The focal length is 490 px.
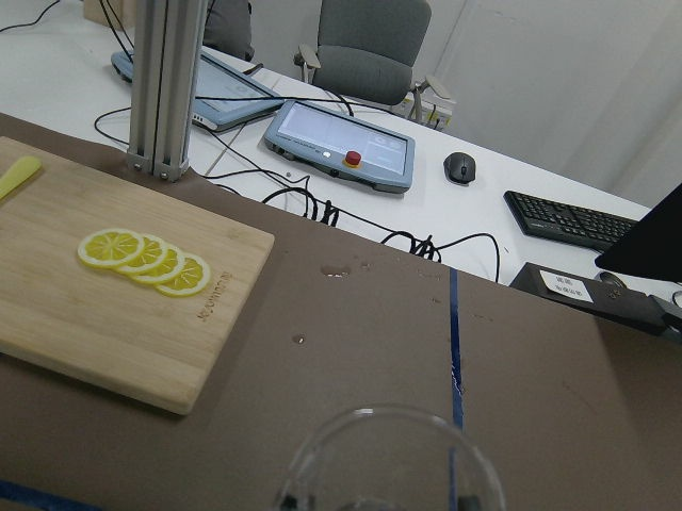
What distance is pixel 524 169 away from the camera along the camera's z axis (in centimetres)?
123.9

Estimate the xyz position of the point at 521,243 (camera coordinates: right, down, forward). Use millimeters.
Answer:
(351, -21, 964)

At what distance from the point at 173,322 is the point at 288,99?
0.74 m

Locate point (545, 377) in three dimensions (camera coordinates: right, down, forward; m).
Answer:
(0.228, 0.139, 0.555)

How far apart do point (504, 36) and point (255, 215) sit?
2.06m

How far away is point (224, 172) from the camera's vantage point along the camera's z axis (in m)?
0.84

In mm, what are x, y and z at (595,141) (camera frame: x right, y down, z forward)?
(1246, -557, 2426)

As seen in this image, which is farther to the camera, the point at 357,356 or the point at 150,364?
the point at 357,356

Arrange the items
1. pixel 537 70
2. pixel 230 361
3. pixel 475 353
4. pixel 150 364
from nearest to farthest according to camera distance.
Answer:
pixel 150 364, pixel 230 361, pixel 475 353, pixel 537 70

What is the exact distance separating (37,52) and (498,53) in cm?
194.5

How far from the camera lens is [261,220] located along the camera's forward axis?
0.60 meters

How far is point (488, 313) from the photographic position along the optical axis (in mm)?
610

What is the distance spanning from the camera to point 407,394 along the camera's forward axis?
0.48 meters

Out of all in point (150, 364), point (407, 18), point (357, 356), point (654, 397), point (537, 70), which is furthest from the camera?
point (537, 70)

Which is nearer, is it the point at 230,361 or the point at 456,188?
the point at 230,361

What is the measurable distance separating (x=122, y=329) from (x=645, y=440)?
54.3 cm

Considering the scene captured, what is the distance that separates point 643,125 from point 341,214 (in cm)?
193.4

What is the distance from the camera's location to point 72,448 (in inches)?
13.85

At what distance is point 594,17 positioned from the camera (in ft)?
7.04

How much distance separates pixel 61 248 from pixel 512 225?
821mm

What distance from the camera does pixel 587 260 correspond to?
99.2 cm

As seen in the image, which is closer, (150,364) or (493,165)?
(150,364)

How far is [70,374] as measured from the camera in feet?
1.27
